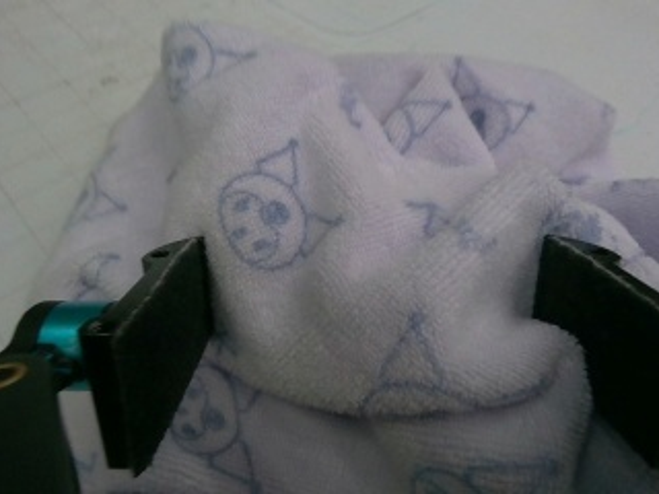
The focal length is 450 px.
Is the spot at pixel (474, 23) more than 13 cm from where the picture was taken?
yes
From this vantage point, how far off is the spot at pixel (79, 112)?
20.1 cm
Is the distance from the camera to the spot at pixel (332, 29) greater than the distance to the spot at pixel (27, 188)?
yes
